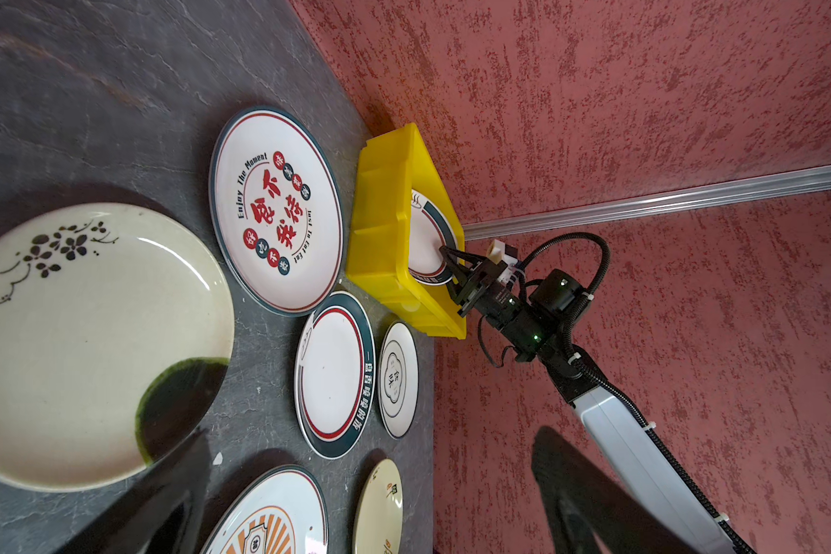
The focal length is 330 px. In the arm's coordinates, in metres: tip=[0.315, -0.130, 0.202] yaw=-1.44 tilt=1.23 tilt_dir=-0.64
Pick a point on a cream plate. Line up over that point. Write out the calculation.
Cream plate: at (81, 338)
Going straight down, the gripper lands at: (48, 411)
Gap right in the picture: about 0.008 m
Gap up in the picture: about 0.036 m
Picture right, in the arm's axes = (cos(yaw), sin(yaw)) = (cos(-1.44), sin(-1.44)) = (0.130, -0.991)
Picture up, in the arm's axes = (-sin(yaw), cos(yaw)) = (0.991, 0.130)
Move = gap right * picture right + gap up * picture up = 0.008 * (0.130, -0.991) + 0.036 * (0.991, 0.130) = (0.037, -0.003) m
Target = tip + move = (0.315, -0.130) + (0.037, -0.003) = (0.352, -0.133) m
Length of the move = sqrt(0.037^2 + (-0.003)^2) = 0.037 m
Lined up to begin with (within 0.02 m)? 0.037 >= 0.02, so no
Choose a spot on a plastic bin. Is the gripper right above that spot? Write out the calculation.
Plastic bin: at (396, 166)
Going straight down, the gripper lands at: (48, 411)
Gap right in the picture: about 0.306 m
Gap up in the picture: about 0.280 m
Picture right, in the arm's axes = (cos(yaw), sin(yaw)) = (cos(-1.44), sin(-1.44)) = (0.130, -0.991)
Picture up, in the arm's axes = (-sin(yaw), cos(yaw)) = (0.991, 0.130)
Move = gap right * picture right + gap up * picture up = 0.306 * (0.130, -0.991) + 0.280 * (0.991, 0.130) = (0.317, -0.267) m
Target = tip + move = (0.315, -0.130) + (0.317, -0.267) = (0.632, -0.397) m
Length of the move = sqrt(0.317^2 + (-0.267)^2) = 0.414 m
Lined up (within 0.02 m)? 0.414 >= 0.02, so no
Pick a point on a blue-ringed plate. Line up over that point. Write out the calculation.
Blue-ringed plate: at (334, 364)
Going straight down, the gripper lands at: (48, 411)
Gap right in the picture: about 0.277 m
Gap up in the picture: about 0.020 m
Picture right, in the arm's axes = (cos(yaw), sin(yaw)) = (cos(-1.44), sin(-1.44)) = (0.130, -0.991)
Picture up, in the arm's axes = (-sin(yaw), cos(yaw)) = (0.991, 0.130)
Move = gap right * picture right + gap up * picture up = 0.277 * (0.130, -0.991) + 0.020 * (0.991, 0.130) = (0.056, -0.272) m
Target = tip + move = (0.315, -0.130) + (0.056, -0.272) = (0.371, -0.402) m
Length of the move = sqrt(0.056^2 + (-0.272)^2) = 0.278 m
Lined up to begin with (within 0.02 m)? 0.278 >= 0.02, so no
